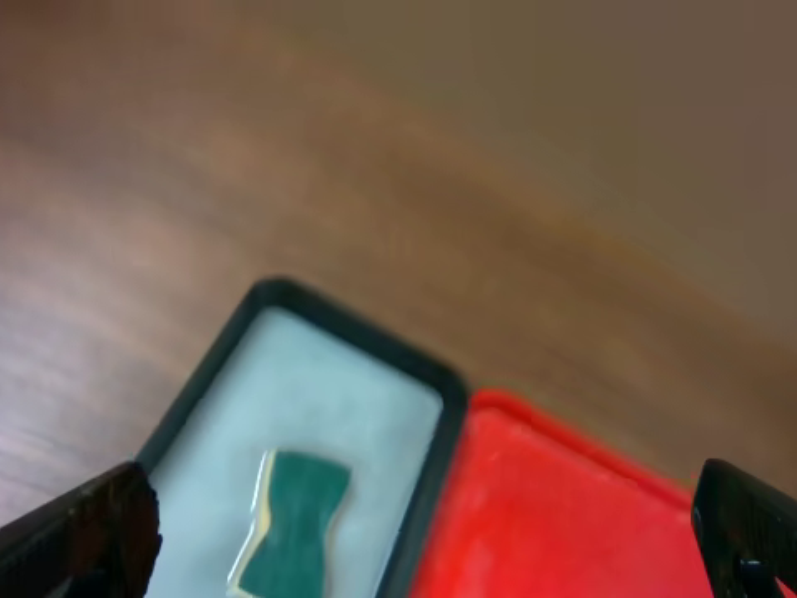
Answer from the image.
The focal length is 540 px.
Depth aside, aligning with the green sponge needs a move of 92mm left and 231mm down.
Depth aside, aligning with the red tray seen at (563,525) needs a move of 113mm right and 286mm down.
The red tray lies ahead of the gripper tips, along the gripper axis, by 243mm.
The green sponge lies at roughly 339mm from the camera.
